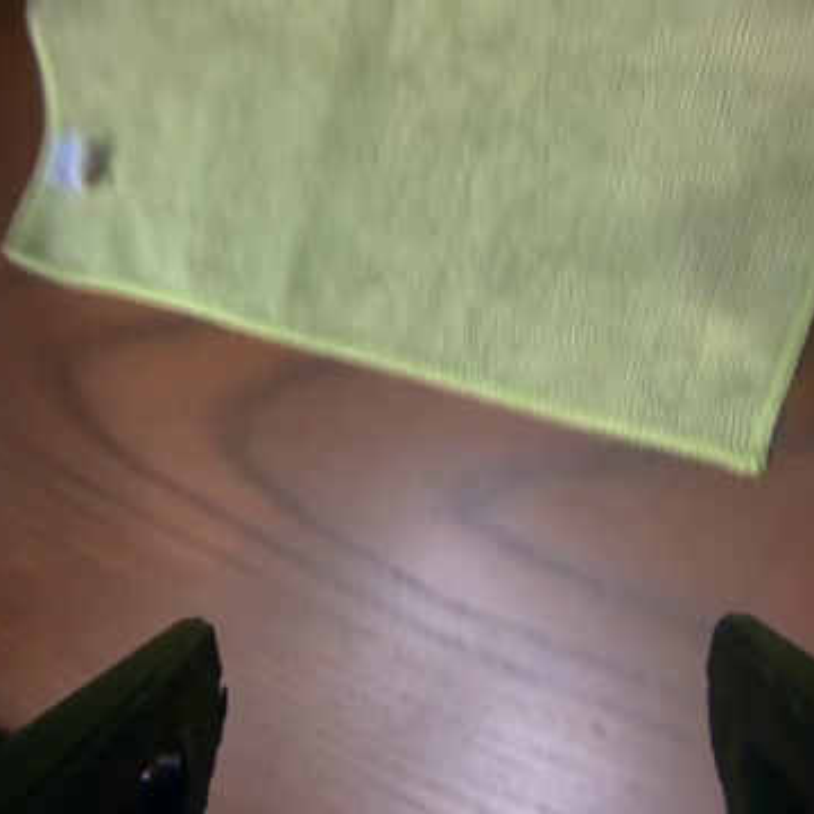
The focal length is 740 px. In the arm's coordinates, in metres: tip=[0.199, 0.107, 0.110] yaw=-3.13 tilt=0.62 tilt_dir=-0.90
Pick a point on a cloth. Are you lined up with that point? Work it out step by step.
Cloth: pixel (498, 195)
Spot straight below the gripper: (632, 547)
Error right in the picture ≈ -0.039 m
Error up in the picture ≈ 0.104 m
Picture right, in the arm's axes = (cos(yaw), sin(yaw)) = (cos(-3.13), sin(-3.13)) = (-1.000, -0.012)
Picture up, in the arm's axes = (-sin(yaw), cos(yaw)) = (0.012, -1.000)
Move = error right × picture right + error up × picture up = -0.039 × (-1.000, -0.012) + 0.104 × (0.012, -1.000) = (0.040, -0.104) m
New position = tip + move = (0.199, 0.107) + (0.040, -0.104) = (0.239, 0.003) m
Length of the move = √(0.040² + (-0.104)²) = 0.111 m
Lined up (within 0.02 m)? 0.111 ≥ 0.02, so no
